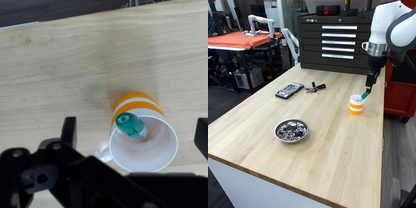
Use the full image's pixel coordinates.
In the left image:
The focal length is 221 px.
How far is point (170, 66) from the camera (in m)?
0.287
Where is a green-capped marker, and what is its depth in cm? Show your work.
Pixel: (131, 126)
Endpoints: (126, 135), (138, 117)
Span in the image = √((138 - 126)² + (135 - 117)²) = 22 px
Physical span ≈ 1.9 cm
Distance from the camera = focal length × physical span / span in the image = 221 × 1.9 / 22 = 19.1 cm
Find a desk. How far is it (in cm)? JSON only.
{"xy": [6, 98], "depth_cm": 31.8}
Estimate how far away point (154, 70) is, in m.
0.290
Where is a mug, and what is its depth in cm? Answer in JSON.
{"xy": [158, 145], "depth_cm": 27.2}
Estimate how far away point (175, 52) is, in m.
0.280
